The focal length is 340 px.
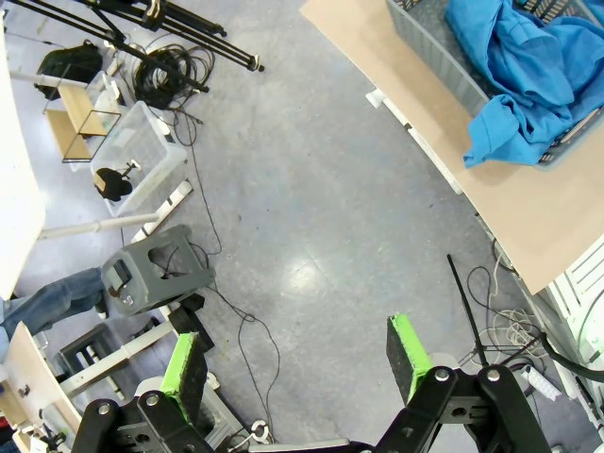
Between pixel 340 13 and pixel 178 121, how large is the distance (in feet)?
4.39

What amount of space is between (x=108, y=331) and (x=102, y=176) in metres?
1.13

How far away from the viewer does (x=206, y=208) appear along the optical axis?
1.61m

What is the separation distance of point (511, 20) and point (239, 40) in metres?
1.44

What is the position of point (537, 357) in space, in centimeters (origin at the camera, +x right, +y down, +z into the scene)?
(104.9, 57.5, 119.0)

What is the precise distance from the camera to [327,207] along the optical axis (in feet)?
4.65

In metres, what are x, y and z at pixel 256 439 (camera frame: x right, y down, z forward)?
(-0.250, 1.142, 1.593)

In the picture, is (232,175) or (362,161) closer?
(362,161)

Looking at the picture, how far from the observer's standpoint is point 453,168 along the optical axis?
0.46 metres

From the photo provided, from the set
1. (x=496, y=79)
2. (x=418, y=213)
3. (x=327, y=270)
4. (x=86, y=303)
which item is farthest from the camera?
(x=86, y=303)

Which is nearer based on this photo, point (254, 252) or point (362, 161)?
point (362, 161)

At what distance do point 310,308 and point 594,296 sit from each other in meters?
1.16

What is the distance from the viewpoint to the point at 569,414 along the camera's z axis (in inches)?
44.06

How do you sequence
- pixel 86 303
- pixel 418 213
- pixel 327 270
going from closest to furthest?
pixel 418 213, pixel 327 270, pixel 86 303

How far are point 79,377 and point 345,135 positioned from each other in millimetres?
1483

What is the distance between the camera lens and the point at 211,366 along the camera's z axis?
5.703 feet

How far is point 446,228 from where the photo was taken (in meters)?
1.28

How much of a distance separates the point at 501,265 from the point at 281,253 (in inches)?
37.32

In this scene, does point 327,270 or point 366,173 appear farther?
point 327,270

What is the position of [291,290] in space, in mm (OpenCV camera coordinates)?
(-51, 279, 1521)

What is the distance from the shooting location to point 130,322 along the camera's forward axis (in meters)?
1.91

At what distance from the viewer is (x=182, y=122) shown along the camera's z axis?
5.218ft

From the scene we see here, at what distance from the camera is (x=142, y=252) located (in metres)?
1.36
